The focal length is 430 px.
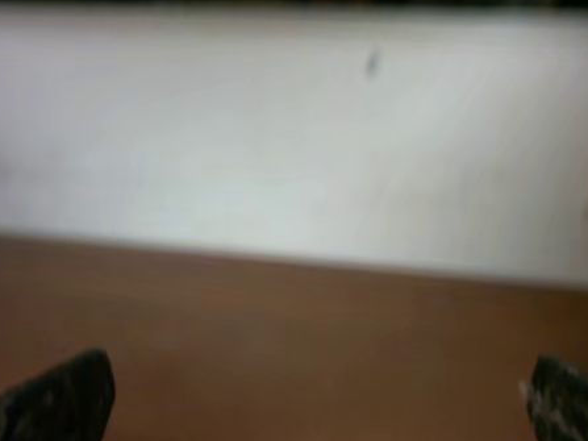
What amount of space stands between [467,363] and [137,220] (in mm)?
596

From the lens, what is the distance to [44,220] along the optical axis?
32.97 inches

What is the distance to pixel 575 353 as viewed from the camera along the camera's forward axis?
0.54m

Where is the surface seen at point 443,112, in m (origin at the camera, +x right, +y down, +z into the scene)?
(0.213, -0.153, 0.591)

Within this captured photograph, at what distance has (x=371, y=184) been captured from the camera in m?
0.67

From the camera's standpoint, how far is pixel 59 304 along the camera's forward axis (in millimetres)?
654

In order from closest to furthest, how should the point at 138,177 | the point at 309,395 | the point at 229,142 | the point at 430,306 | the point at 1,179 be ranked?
the point at 309,395, the point at 430,306, the point at 229,142, the point at 138,177, the point at 1,179

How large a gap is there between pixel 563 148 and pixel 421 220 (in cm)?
22.7

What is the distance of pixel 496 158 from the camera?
0.60m

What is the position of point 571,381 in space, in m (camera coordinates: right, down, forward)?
(0.052, 0.030, 0.076)

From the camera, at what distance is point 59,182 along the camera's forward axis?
78.8 centimetres

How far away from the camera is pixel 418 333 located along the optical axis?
578mm

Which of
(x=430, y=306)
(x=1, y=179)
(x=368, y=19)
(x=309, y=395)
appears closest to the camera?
(x=309, y=395)

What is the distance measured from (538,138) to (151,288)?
2.022ft

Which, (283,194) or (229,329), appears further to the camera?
(283,194)

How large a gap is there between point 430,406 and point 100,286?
1.697ft

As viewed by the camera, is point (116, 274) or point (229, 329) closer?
point (229, 329)

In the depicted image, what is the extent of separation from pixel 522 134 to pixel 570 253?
218mm

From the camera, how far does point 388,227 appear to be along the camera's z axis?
69.3 centimetres

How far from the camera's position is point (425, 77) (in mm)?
575

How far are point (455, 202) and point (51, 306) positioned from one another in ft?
2.06

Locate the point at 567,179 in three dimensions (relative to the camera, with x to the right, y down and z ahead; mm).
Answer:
(401, -60, 595)

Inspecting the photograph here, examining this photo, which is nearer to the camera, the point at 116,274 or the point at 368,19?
the point at 368,19
